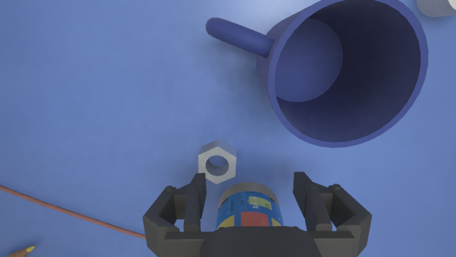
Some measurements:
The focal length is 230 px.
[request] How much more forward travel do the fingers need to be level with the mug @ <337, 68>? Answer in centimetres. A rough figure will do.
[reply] approximately 3 cm
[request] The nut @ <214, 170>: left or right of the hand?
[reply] left
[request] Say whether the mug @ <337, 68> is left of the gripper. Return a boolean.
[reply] false
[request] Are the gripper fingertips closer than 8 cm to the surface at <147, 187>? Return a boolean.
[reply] false
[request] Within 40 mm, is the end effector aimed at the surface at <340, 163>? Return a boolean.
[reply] false
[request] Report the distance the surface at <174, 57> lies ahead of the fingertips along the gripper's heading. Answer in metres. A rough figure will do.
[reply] approximately 0.04 m
